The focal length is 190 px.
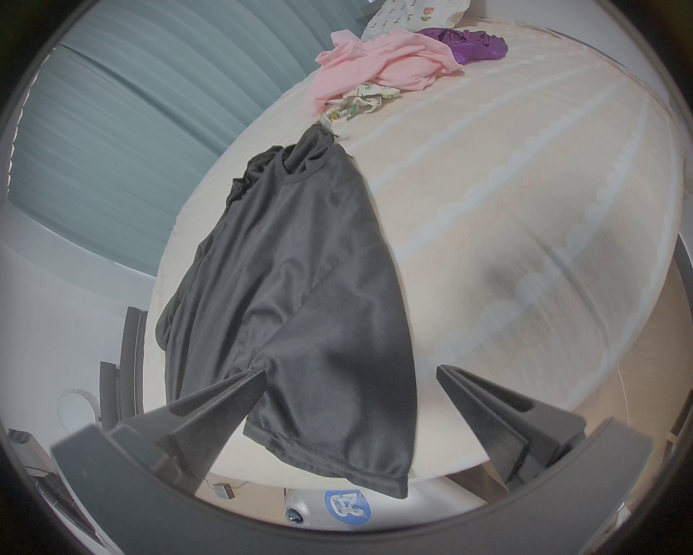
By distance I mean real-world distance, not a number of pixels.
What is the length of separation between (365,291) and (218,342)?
0.203 meters

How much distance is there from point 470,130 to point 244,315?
1.015 ft

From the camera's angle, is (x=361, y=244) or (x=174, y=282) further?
(x=174, y=282)

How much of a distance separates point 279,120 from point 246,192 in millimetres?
383

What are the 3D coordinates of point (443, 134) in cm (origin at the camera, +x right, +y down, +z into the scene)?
(9.9, -14.5, 14.8)

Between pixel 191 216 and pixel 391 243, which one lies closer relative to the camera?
pixel 391 243

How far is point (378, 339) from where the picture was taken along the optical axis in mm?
112

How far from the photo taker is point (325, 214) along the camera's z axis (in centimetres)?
17.2

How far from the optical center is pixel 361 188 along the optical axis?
16.1cm

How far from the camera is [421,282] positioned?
0.119m

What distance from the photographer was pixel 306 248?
0.173 meters

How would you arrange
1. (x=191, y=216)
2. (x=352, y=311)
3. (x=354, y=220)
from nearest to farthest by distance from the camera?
1. (x=352, y=311)
2. (x=354, y=220)
3. (x=191, y=216)

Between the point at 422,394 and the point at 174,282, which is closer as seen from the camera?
the point at 422,394

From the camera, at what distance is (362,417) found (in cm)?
9.8

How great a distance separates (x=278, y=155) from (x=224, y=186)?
36.2 centimetres

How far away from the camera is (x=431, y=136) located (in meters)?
0.155

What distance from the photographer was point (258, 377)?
0.275 feet

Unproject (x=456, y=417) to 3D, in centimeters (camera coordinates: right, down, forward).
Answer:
(6.4, 8.0, 8.2)

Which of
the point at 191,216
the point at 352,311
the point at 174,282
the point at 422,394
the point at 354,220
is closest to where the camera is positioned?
the point at 422,394

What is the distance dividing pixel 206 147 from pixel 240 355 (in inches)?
64.57

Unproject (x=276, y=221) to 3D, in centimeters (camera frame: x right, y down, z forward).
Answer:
(-8.1, -6.5, 20.7)

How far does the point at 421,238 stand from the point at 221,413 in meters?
0.150

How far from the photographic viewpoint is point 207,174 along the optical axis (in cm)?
92.1
